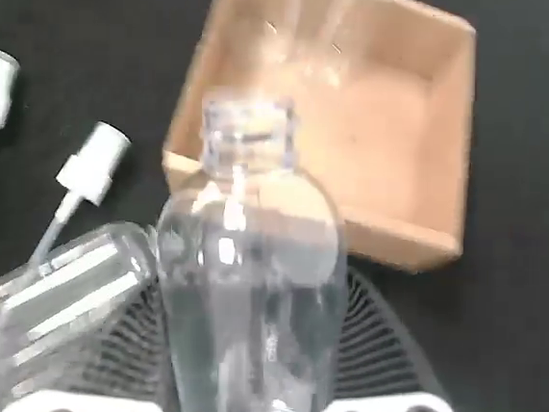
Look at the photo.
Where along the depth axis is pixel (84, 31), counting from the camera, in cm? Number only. 27
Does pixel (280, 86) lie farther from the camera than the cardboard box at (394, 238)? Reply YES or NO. YES
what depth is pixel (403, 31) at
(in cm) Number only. 29
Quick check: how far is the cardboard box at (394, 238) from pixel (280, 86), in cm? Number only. 13
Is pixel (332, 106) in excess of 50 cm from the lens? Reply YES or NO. NO
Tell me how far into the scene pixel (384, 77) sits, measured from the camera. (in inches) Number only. 12
